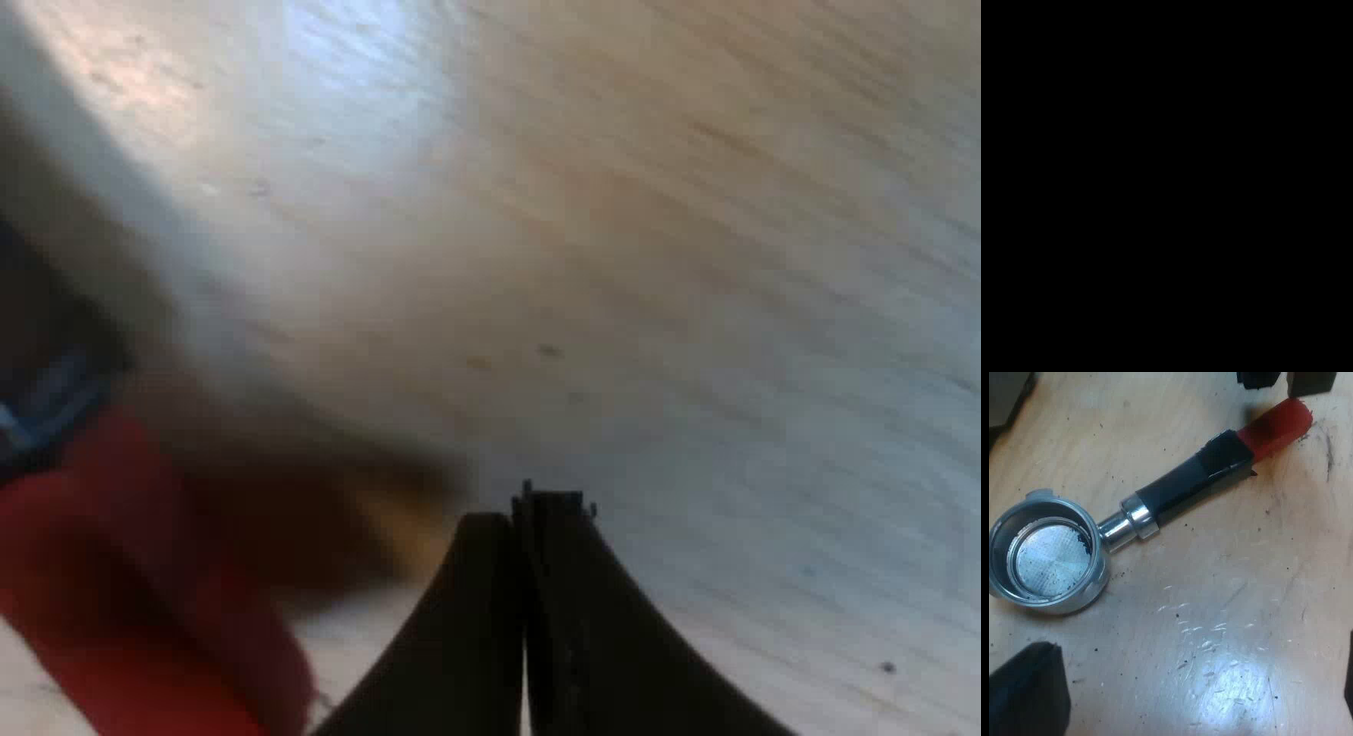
Measure the wooden table near 1267,600 to point 1072,529, straight line. In mm, please.
119 mm
Measure point 1032,616 to point 1263,509, straight line. In mm, please.
153 mm
Measure point 1077,469 to point 1106,427, straight line. In mm, please.
37 mm
Measure point 1308,577 to point 1315,604, straight line. In mm, please.
17 mm
Identify whichever of the wooden table near 1267,600 and point 1106,427 lies farther from the camera.
point 1106,427
